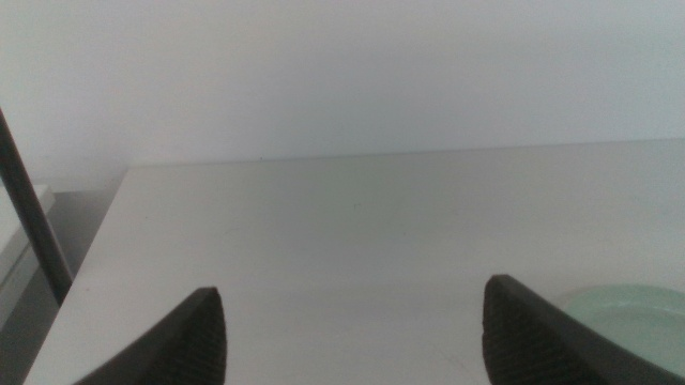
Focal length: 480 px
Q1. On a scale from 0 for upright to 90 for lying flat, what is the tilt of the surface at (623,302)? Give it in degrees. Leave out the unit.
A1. 80

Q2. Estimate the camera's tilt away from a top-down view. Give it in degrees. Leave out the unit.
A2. 56

